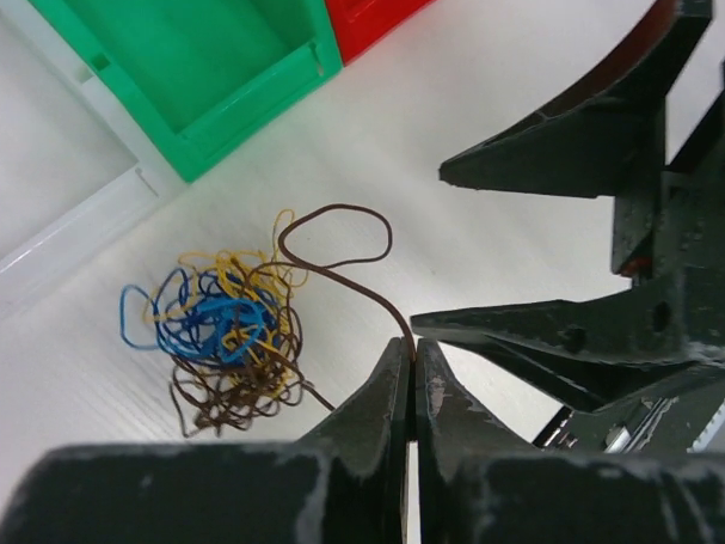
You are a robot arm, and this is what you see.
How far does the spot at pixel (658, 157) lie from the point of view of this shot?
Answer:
16.8 cm.
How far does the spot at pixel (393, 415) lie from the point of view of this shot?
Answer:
8.6 cm.
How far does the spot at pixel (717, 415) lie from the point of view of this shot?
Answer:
42.6 cm.
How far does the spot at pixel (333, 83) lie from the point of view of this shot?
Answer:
35.7 cm.
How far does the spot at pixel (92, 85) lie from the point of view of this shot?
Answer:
25.1 cm.
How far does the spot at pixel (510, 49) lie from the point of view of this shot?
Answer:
39.0 cm.
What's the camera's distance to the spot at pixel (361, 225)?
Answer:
35.9 cm.
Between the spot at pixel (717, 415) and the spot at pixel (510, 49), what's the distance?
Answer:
36.4 cm.
